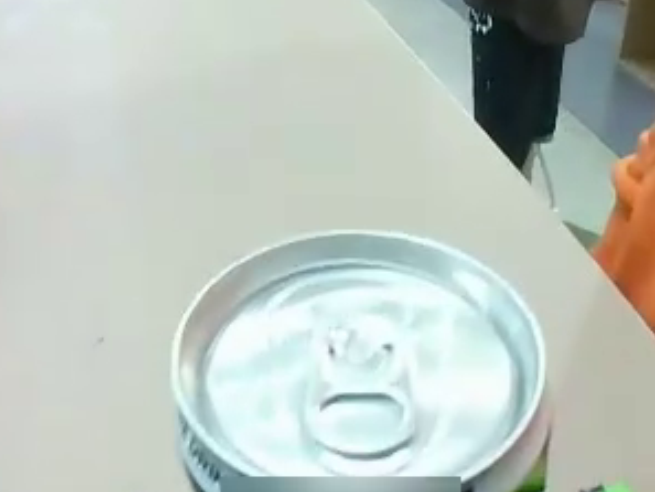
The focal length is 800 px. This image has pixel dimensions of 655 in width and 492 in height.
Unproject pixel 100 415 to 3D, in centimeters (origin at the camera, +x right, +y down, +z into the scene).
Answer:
(-8.0, 5.9, 26.6)

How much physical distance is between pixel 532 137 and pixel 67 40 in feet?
3.816

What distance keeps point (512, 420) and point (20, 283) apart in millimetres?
269

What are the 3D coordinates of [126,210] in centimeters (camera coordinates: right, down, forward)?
(-9.3, -1.7, 36.2)

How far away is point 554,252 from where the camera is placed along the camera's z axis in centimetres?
33.2

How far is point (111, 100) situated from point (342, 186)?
0.167 metres

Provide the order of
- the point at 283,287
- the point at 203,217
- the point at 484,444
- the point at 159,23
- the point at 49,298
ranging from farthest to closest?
the point at 159,23, the point at 203,217, the point at 49,298, the point at 283,287, the point at 484,444

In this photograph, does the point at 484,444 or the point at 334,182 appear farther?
the point at 334,182

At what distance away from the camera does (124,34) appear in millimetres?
528

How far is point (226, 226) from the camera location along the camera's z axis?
351mm

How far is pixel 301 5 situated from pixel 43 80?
0.632 feet

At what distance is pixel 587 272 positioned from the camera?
0.322 meters

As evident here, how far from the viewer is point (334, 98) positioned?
0.443 m

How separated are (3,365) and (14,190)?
0.404ft

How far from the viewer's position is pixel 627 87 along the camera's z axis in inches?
91.48

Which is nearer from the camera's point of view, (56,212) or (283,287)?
(283,287)

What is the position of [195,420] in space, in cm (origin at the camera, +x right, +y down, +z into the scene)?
(-1.8, 2.4, 10.8)

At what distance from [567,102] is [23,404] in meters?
2.178

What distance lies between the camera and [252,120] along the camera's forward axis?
426 mm

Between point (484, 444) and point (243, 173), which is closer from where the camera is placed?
point (484, 444)

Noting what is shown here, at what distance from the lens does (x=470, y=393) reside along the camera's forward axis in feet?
0.350

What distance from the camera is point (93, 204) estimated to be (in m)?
0.367

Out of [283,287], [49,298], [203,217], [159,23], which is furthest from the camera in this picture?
[159,23]
